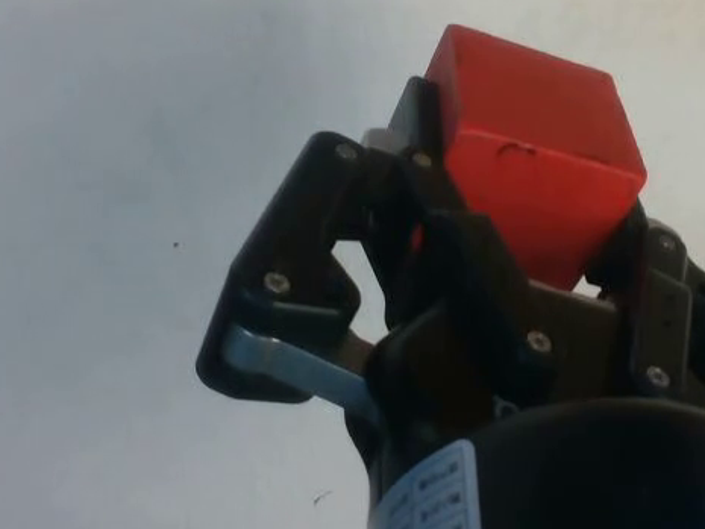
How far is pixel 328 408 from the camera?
0.537 meters

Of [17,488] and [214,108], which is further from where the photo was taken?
[17,488]

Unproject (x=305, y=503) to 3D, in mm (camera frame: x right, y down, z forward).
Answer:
(-30, 155, 595)

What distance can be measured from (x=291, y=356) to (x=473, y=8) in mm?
273

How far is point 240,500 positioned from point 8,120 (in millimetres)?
290

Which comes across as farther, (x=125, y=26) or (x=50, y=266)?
(x=50, y=266)

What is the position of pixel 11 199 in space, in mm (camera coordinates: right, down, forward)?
(-152, -29, 425)

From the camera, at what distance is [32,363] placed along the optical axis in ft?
1.610

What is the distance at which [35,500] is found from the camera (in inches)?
22.19

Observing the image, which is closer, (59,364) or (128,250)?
(128,250)

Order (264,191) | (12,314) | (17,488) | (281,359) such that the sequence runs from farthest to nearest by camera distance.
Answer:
(17,488)
(12,314)
(264,191)
(281,359)

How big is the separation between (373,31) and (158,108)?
0.321 feet

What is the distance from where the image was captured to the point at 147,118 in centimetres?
40.5

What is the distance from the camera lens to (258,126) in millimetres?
412

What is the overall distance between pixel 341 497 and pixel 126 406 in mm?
158

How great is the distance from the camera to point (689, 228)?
0.474 m

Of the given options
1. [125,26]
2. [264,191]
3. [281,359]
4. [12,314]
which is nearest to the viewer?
[281,359]

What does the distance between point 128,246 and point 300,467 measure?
0.647ft

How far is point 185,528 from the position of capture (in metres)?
0.597

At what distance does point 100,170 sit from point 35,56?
2.28 inches

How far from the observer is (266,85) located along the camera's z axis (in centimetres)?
39.9

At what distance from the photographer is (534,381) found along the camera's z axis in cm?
13.7

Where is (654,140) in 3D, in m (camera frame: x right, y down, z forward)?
(0.144, -0.059, 0.437)
